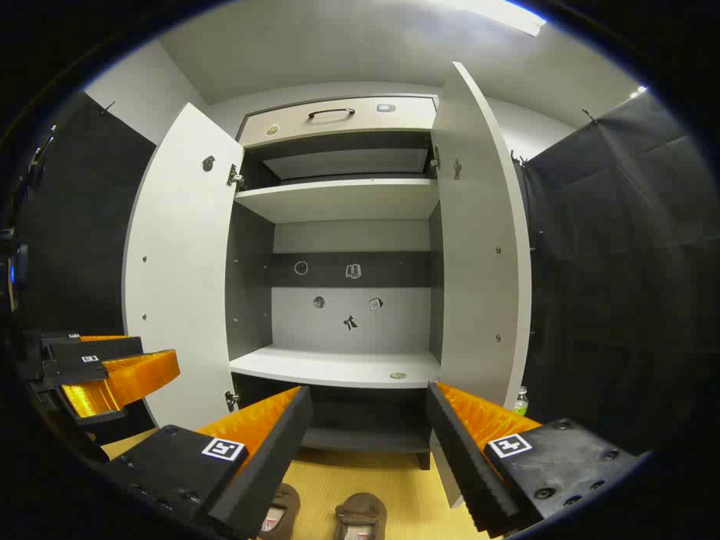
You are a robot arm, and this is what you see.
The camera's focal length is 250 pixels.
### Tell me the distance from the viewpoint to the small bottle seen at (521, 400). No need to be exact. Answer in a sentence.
The distance from the camera to the small bottle seen at (521, 400) is 52 centimetres.

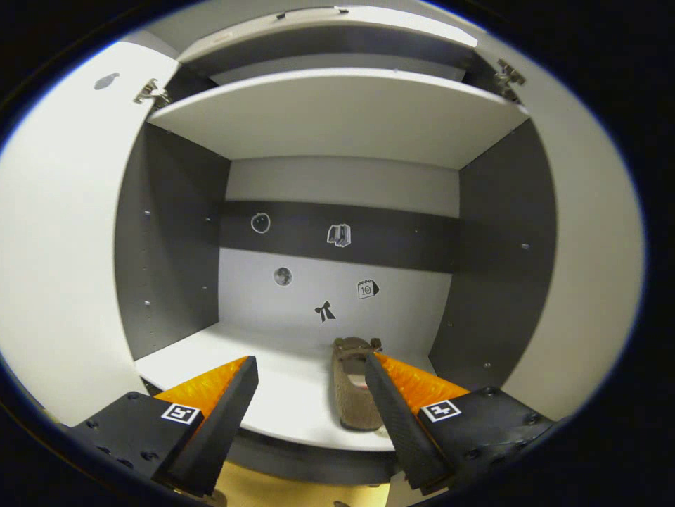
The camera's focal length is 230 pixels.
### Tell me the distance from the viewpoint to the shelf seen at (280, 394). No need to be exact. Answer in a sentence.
The distance from the camera to the shelf seen at (280, 394) is 26 centimetres.

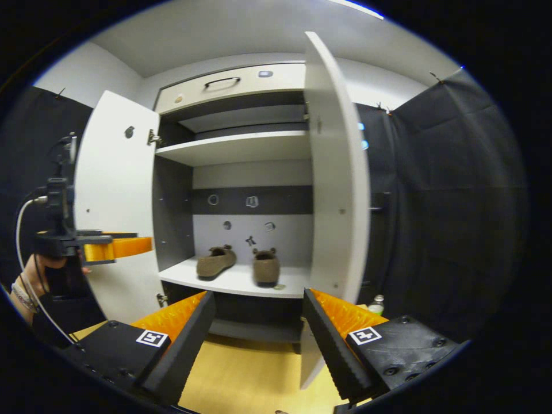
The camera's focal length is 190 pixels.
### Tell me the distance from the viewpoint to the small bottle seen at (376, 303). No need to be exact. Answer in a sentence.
The distance from the camera to the small bottle seen at (376, 303) is 54 centimetres.

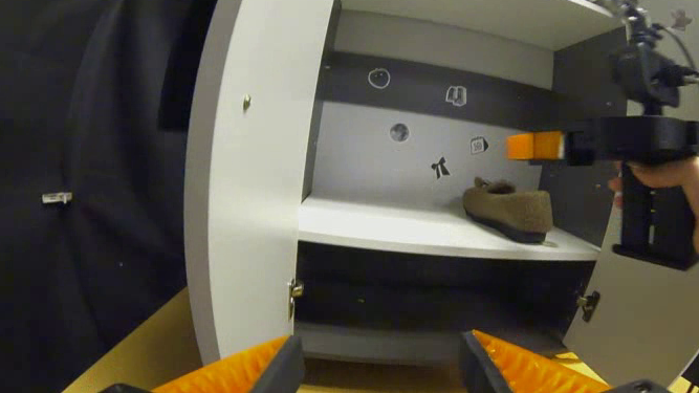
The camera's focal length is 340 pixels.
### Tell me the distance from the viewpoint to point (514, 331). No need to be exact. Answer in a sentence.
The distance from the camera to point (514, 331) is 49 centimetres.

